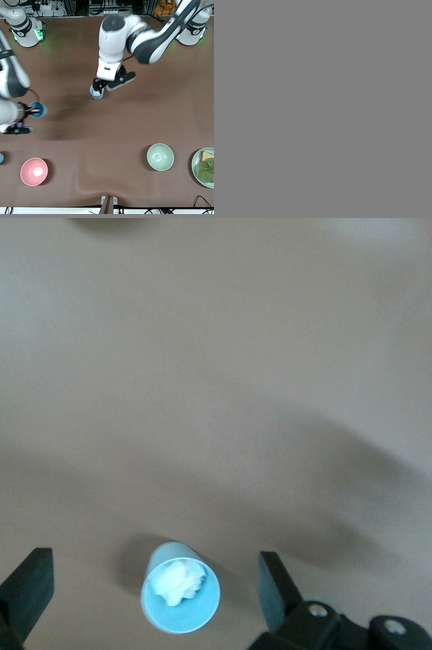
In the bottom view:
### Relative to my fingertips, how far to the side is the cup seen at 181,588?
right by 0.5 inches

### If the hand keeps moving straight where it points, how far until the fingertips are level with the cup seen at 181,588?
8.4 inches

